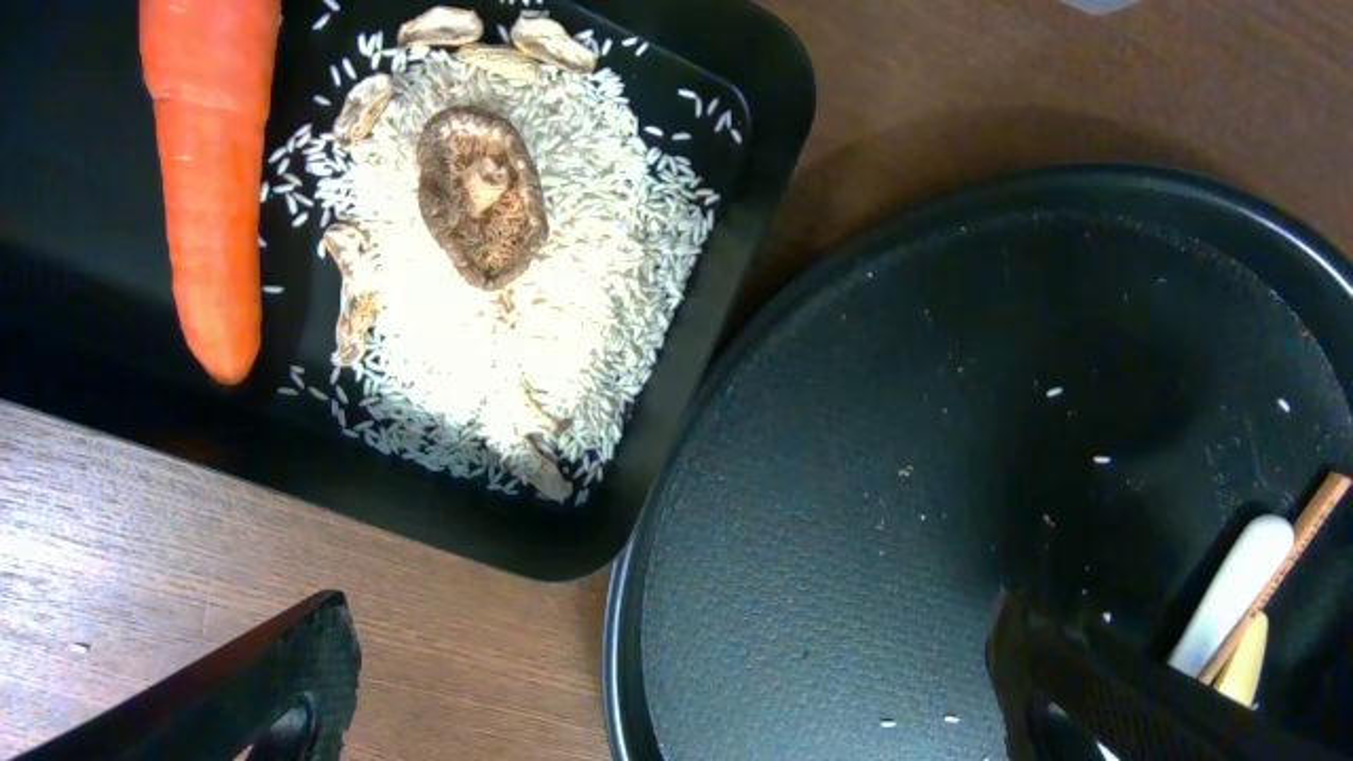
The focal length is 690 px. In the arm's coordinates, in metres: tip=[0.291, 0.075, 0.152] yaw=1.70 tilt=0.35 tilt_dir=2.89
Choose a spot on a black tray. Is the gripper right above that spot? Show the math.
Black tray: at (100, 368)
Spot straight below the gripper: (617, 417)
Offset right in the image ≈ -0.169 m
Offset up in the image ≈ 0.019 m
Image right, in the arm's axes = (cos(yaw), sin(yaw)) = (cos(1.70), sin(1.70)) = (-0.129, 0.992)
Image up, in the arm's axes = (-sin(yaw), cos(yaw)) = (-0.992, -0.129)
Move = offset right · image right + offset up · image up = -0.169 · (-0.129, 0.992) + 0.019 · (-0.992, -0.129) = (0.003, -0.170) m
Goal = tip + move = (0.291, 0.075) + (0.003, -0.170) = (0.294, -0.095) m
Distance to move = √(0.003² + (-0.170)²) = 0.170 m
Lined up (within 0.02 m)? 0.170 ≥ 0.02, so no
